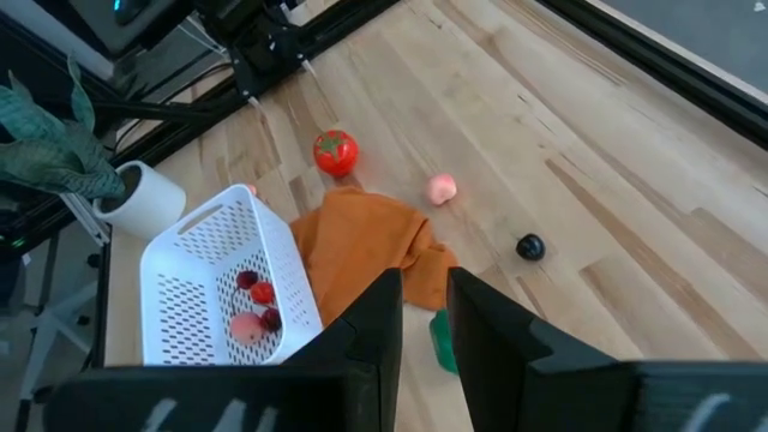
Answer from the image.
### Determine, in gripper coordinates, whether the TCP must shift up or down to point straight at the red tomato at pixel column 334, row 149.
Go down.

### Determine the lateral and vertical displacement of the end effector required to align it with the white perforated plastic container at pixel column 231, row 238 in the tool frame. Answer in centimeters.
Move 20.1 centimeters left and 13.0 centimeters down.

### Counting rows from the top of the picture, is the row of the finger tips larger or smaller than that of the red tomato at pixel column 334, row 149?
The row number is larger for the finger tips.

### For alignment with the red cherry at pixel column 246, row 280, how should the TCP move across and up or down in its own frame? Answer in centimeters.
Move 17.4 centimeters left and 16.4 centimeters down.

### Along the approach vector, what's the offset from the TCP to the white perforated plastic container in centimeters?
Around 32.4 centimeters forward.

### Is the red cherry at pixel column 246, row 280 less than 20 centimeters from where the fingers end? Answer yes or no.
No.

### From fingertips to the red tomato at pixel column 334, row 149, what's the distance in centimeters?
About 37.1 centimeters.

